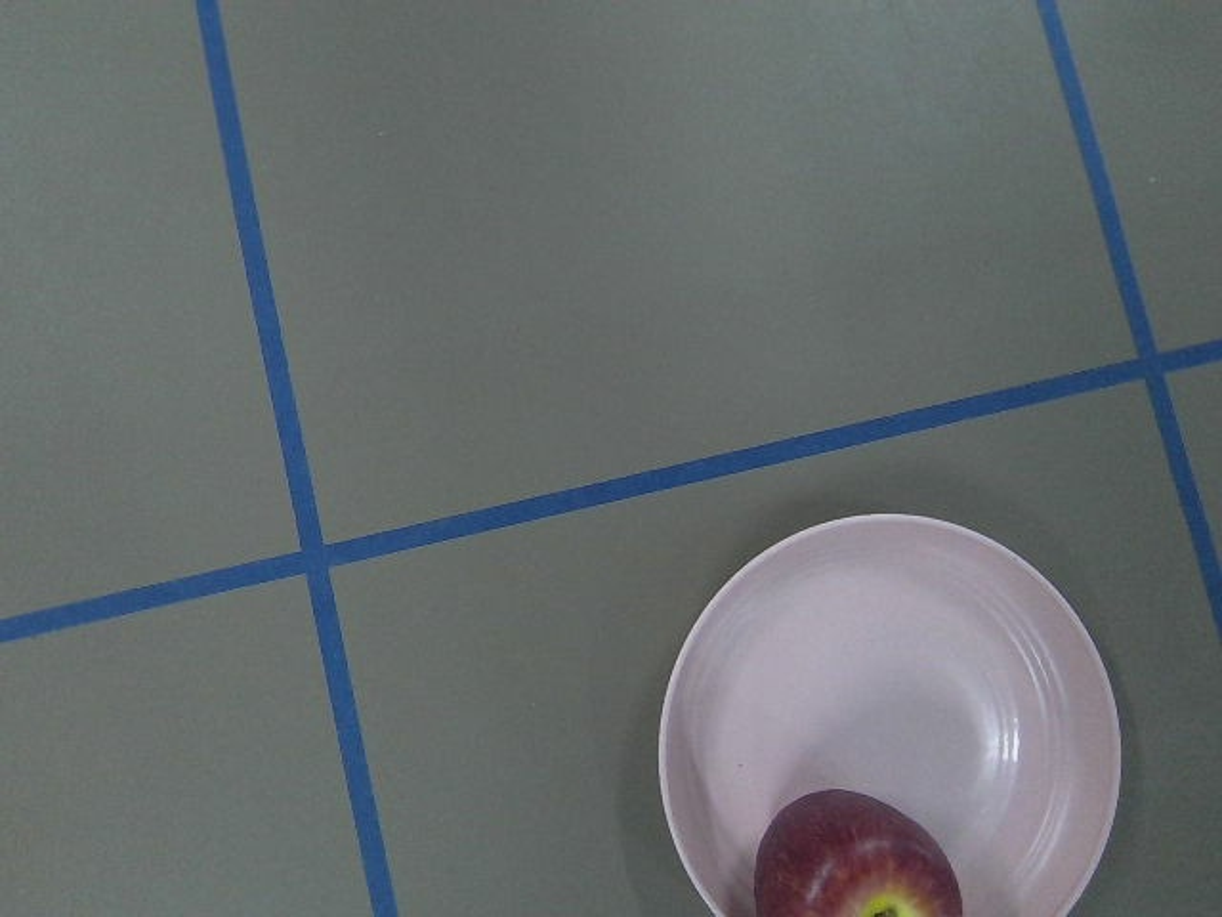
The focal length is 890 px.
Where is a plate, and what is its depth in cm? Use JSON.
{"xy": [888, 658], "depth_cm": 40.0}
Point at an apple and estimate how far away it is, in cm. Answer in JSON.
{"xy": [842, 854], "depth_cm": 32.8}
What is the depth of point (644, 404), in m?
0.411
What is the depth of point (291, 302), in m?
0.405
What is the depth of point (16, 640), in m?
0.383
